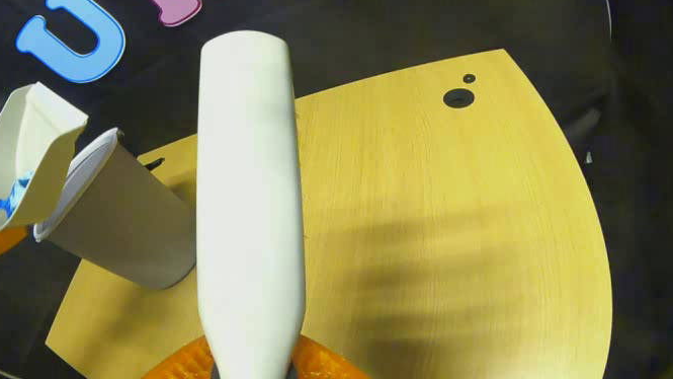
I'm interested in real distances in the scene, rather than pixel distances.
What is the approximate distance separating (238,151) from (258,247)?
32 mm

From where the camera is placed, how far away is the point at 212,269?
0.087m

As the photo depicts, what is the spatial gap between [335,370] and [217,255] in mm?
60

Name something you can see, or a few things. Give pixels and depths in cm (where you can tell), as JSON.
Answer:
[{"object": "wooden table", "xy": [438, 233]}, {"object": "dustpan", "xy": [28, 152]}, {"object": "white broom", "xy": [248, 213], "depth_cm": 9.0}]

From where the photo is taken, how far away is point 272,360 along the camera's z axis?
0.084 meters

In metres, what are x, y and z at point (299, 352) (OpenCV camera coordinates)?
(-0.010, 0.065, 0.105)

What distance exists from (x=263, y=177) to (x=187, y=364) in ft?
0.244

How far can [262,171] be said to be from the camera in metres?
0.094

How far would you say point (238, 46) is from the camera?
10.3cm

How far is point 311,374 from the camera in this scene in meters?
0.093

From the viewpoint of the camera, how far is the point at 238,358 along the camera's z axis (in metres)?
0.081

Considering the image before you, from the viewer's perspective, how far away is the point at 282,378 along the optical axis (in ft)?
0.281

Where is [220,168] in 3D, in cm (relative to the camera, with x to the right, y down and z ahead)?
(-3.3, -0.7, 9.2)

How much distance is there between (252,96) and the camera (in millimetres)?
99
